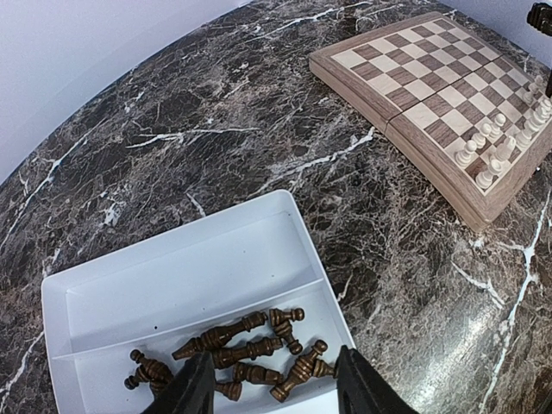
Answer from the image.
camera to the marble table near (259, 129) distance pls
[A] 21.5 cm
[B] 32.4 cm
Answer: B
Which of the white tray near (172, 276) and the point at (429, 341) is the camera farther from?
[A] the point at (429, 341)
[B] the white tray near (172, 276)
Answer: B
I want to know how far the point at (93, 137) is from the camera.
[A] 36.5 cm
[B] 18.4 cm
[C] 72.4 cm
[D] 9.2 cm
Answer: A
In this picture, how far from the camera is the board near (405, 78)?
[A] 111.4 cm
[B] 30.3 cm
[C] 58.1 cm
Answer: B
How far from the camera would you say the point at (267, 158) is?
[A] 30.5 cm
[B] 48.4 cm
Answer: A
